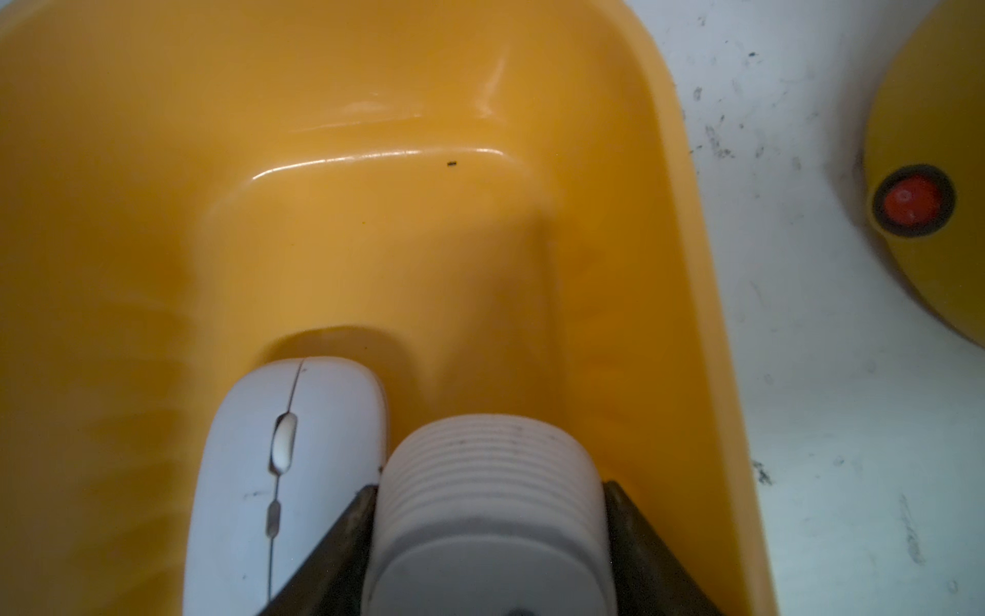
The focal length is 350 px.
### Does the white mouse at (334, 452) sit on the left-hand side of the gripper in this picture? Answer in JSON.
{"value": true}

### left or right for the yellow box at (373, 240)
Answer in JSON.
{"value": "left"}

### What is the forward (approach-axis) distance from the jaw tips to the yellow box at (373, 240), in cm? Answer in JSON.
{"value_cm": 6.7}

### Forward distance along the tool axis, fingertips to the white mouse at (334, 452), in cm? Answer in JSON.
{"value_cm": 1.1}

